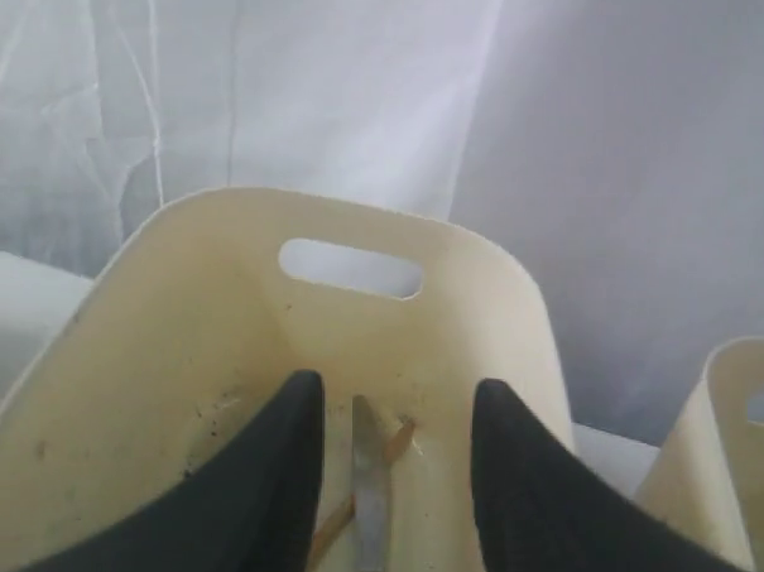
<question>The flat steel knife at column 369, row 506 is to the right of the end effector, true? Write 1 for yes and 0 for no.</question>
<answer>0</answer>
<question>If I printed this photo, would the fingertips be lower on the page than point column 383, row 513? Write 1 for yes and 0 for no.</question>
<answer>0</answer>
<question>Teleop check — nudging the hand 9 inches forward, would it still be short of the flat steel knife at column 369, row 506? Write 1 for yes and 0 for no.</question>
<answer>0</answer>
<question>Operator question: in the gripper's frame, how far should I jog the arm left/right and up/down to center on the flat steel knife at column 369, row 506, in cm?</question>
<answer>1.6 centimetres left; 17.4 centimetres down</answer>
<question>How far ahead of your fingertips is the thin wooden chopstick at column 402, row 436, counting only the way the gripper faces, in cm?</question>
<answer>about 20.6 centimetres</answer>
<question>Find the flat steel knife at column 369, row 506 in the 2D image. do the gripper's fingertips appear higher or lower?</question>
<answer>higher</answer>
